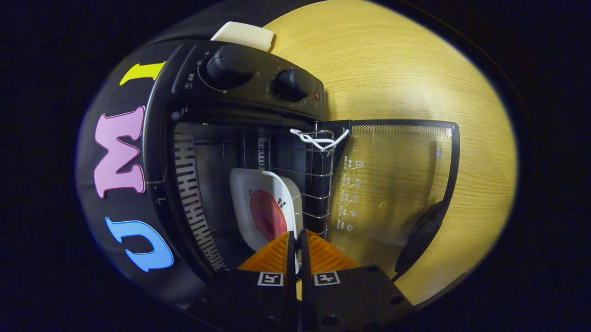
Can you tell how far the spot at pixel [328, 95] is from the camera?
The spot at pixel [328, 95] sits about 19.7 cm away.
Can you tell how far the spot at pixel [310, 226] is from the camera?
The spot at pixel [310, 226] sits about 18.3 cm away.
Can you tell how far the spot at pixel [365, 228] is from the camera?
The spot at pixel [365, 228] sits about 18.7 cm away.
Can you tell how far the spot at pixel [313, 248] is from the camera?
The spot at pixel [313, 248] sits about 10.7 cm away.
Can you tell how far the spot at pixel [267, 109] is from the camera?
The spot at pixel [267, 109] sits about 11.3 cm away.
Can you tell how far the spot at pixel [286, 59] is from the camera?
The spot at pixel [286, 59] sits about 22.2 cm away.
